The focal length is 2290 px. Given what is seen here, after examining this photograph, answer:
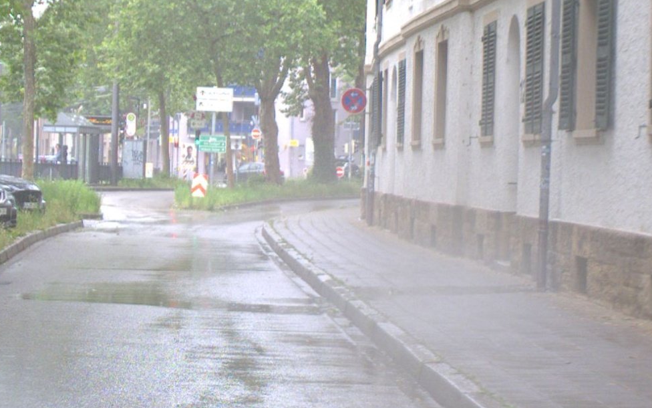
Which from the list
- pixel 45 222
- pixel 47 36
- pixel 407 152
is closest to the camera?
pixel 45 222

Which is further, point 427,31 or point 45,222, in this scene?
point 45,222

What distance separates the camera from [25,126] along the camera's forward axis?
53518 mm

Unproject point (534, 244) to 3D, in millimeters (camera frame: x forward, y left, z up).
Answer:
(28309, -2557, -495)

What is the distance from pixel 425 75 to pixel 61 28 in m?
24.7

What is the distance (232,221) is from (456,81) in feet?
143

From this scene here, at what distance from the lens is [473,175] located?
34107mm

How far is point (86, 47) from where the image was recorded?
208 ft

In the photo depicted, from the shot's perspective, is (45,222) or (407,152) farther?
(407,152)

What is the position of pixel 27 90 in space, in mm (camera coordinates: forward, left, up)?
(64134, 8395, 3168)

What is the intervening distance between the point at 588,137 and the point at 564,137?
0.36 metres

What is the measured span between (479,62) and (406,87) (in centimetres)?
1440

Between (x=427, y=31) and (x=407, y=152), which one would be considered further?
(x=407, y=152)

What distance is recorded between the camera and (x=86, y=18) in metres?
64.1

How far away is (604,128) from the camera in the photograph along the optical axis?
24.5 m

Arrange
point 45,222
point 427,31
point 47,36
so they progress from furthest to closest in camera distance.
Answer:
point 47,36
point 45,222
point 427,31

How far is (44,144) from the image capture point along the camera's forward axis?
207 ft

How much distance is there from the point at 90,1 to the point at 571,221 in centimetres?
4031

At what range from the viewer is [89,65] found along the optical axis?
64717 mm

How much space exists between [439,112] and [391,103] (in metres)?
13.5

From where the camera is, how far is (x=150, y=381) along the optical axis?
49.2 feet

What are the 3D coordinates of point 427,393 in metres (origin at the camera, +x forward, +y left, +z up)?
(15.40, -0.68, -1.26)

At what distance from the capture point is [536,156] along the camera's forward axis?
3002 centimetres
